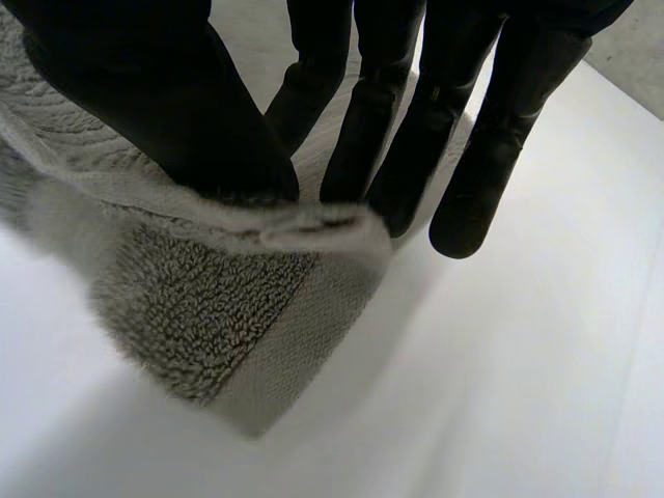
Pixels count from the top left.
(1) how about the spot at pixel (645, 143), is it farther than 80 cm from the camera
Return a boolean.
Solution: False
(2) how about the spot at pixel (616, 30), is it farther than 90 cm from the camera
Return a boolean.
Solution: False
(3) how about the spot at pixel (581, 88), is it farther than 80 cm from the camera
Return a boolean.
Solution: False
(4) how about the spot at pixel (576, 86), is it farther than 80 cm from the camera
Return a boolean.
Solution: False
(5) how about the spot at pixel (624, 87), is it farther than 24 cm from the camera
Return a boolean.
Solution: True
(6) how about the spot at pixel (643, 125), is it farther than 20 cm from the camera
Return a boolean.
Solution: True
